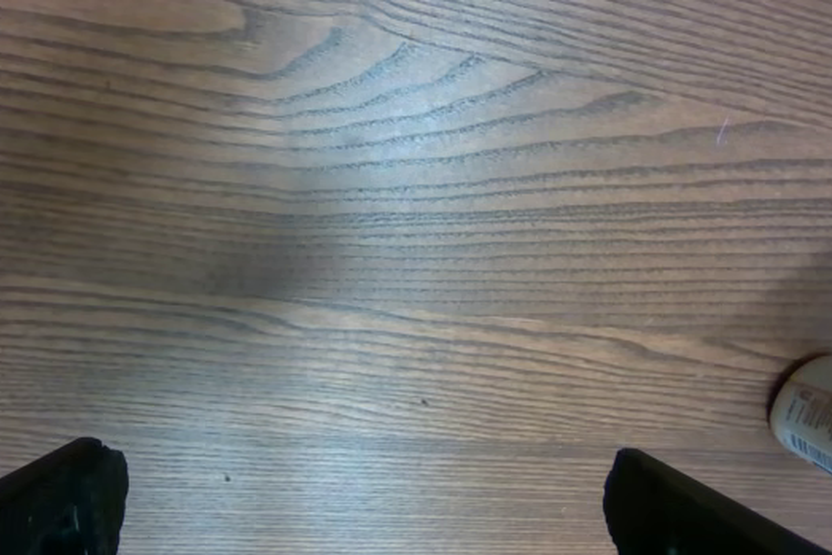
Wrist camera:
Which way to the bottle at (820, 406) from the tool tip, left or right?
Answer: right
Along the line the hand is pointing, how far ahead of the fingertips does the bottle at (820, 406) lie in inches?
Answer: 6.3
